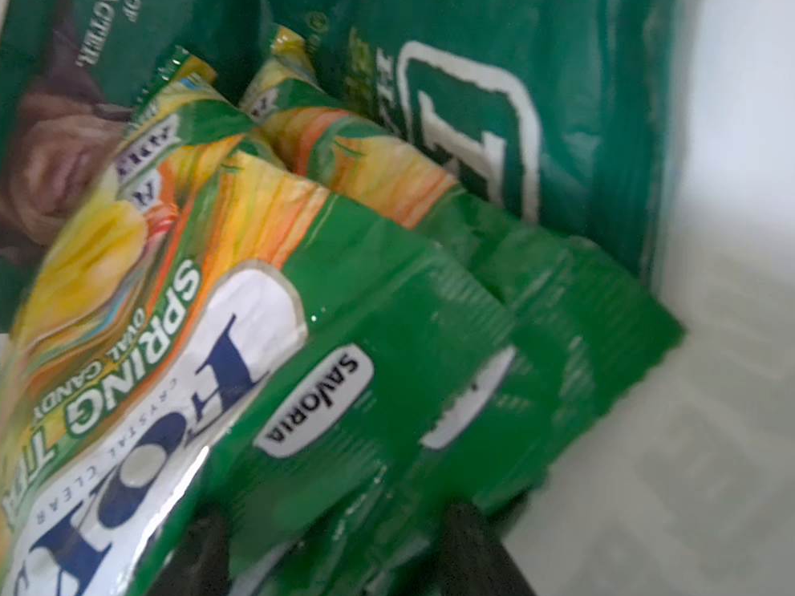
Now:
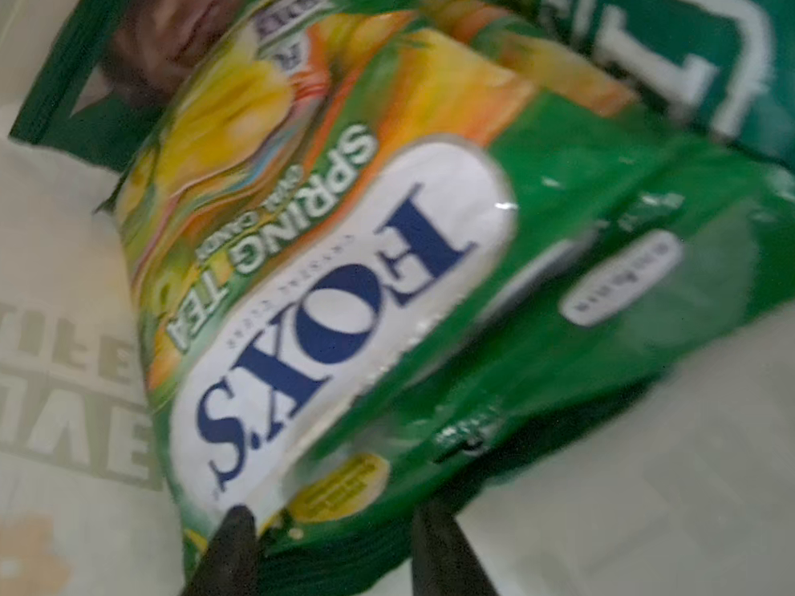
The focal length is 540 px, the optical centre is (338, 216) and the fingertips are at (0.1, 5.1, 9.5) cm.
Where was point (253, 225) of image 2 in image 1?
[95, 377]
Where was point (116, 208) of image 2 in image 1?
out of view
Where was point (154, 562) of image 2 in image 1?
out of view
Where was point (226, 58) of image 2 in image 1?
[90, 204]
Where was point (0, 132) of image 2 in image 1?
out of view
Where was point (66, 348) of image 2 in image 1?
out of view
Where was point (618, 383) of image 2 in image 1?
[494, 504]
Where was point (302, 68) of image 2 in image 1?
[155, 203]
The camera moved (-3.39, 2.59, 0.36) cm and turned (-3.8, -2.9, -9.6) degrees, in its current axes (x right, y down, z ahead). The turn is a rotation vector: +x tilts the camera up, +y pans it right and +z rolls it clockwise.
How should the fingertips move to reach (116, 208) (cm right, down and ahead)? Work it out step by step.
Match in image 1: out of view, so can't triangulate
Depth by eye ~ 21.5 cm
Right of the camera = (x - centre x) * depth / focal length = (116 - 338) * 21.5 / 540 = -8.8 cm
Down from the camera = (y - centre y) * depth / focal length = (208 - 216) * 21.5 / 540 = -0.3 cm
Offset = (right, down, depth) - fingertips = (-8.8, -0.3, 21.5) - (0.1, 5.1, 9.5) = (-8.9, -5.4, 12.0) cm
Is that point where the fingertips would close? no
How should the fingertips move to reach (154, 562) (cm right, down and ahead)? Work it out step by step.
Match in image 1: out of view, so can't triangulate
Depth by eye ~ 16.1 cm
Right of the camera ~ -5.5 cm
Down from the camera ~ 9.6 cm
Offset = (right, down, depth) - fingertips = (-5.5, 9.6, 16.1) - (0.1, 5.1, 9.5) = (-5.6, 4.5, 6.6) cm
Is that point where the fingertips would close? no
